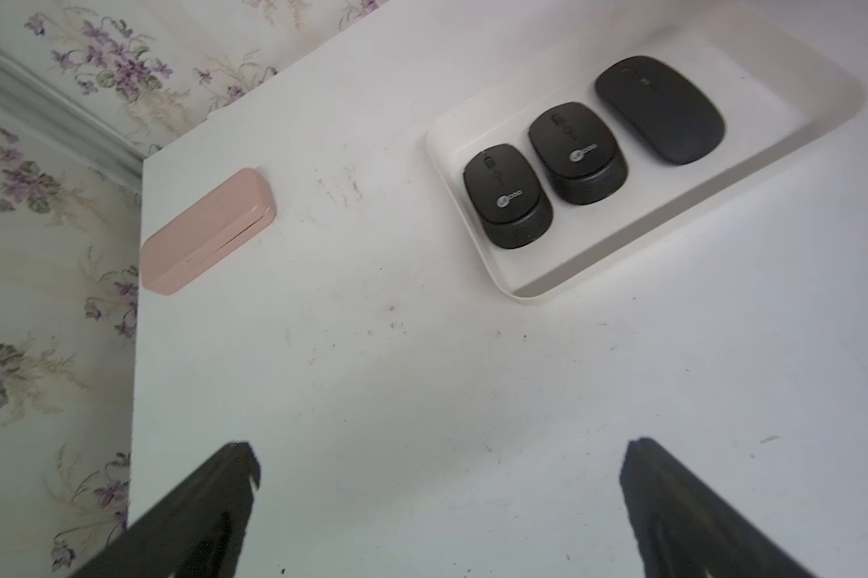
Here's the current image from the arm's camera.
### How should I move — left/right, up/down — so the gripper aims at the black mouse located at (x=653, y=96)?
Right by 17.3 centimetres, up by 4.1 centimetres.

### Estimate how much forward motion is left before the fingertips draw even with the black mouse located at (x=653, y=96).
26.8 centimetres.

